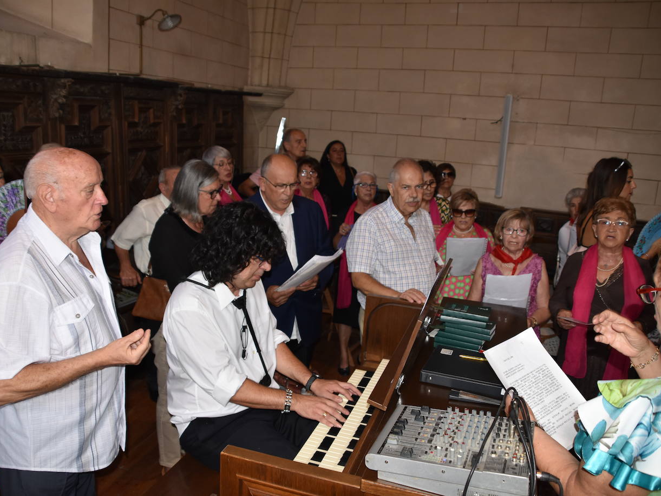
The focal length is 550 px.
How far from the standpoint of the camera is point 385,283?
3.11m

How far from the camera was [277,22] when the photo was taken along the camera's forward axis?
7.19 m

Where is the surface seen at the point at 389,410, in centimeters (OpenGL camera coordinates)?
(20, -56, -190)

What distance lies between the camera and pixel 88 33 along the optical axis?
454 centimetres

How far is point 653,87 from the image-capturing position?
20.7ft

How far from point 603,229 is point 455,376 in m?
1.41

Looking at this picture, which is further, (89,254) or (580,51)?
(580,51)

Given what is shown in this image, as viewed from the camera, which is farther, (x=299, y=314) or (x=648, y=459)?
(x=299, y=314)

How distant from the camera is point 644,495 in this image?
119 cm

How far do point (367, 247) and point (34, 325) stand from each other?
1838 mm

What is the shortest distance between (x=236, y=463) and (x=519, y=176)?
6172 millimetres

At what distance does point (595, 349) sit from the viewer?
9.70 feet

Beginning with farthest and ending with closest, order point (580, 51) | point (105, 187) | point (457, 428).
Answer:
point (580, 51), point (105, 187), point (457, 428)

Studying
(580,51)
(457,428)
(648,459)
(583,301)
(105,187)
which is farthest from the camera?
(580,51)

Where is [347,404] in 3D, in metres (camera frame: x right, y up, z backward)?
(0.06, -0.59, -2.08)

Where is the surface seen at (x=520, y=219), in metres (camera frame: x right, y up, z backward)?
(1.10, 0.17, -3.23)

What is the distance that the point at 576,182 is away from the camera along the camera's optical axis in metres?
6.71

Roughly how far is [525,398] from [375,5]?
255 inches

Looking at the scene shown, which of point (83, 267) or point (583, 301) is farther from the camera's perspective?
point (583, 301)

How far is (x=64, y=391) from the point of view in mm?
1730

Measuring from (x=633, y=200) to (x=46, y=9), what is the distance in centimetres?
635

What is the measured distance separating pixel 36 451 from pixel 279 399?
2.63 ft

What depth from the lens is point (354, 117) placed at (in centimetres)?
741
